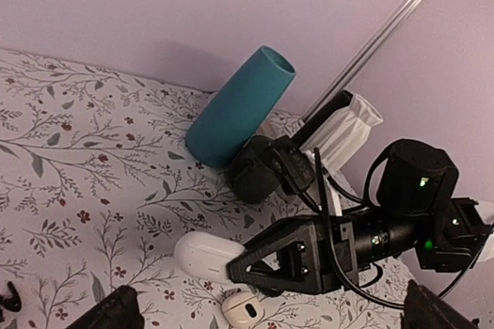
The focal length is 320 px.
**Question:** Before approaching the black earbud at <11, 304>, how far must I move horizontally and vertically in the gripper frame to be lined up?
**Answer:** It's 23.4 centimeters left and 12.8 centimeters down in the gripper's frame.

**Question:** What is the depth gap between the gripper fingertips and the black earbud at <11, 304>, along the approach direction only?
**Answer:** Roughly 5.5 centimeters.

